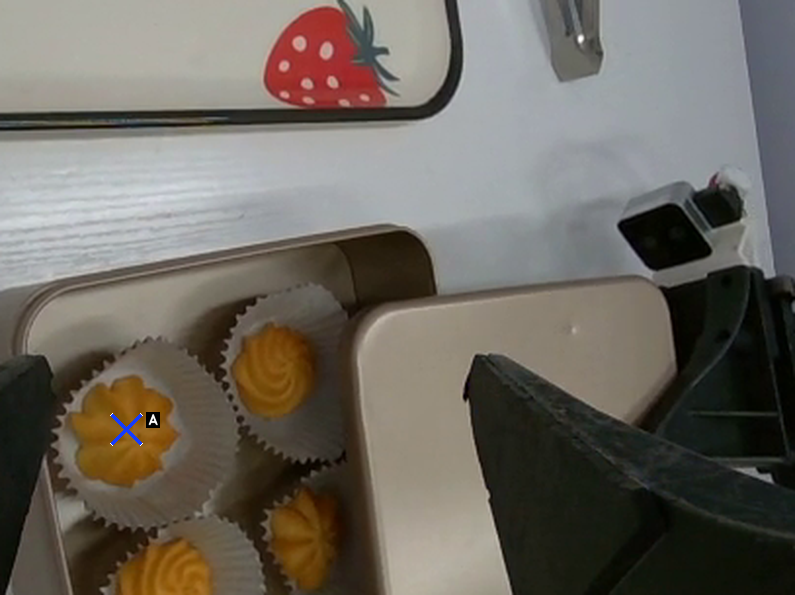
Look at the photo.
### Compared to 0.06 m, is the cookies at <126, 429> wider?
no

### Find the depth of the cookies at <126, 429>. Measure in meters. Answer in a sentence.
I'd estimate 0.289 m.

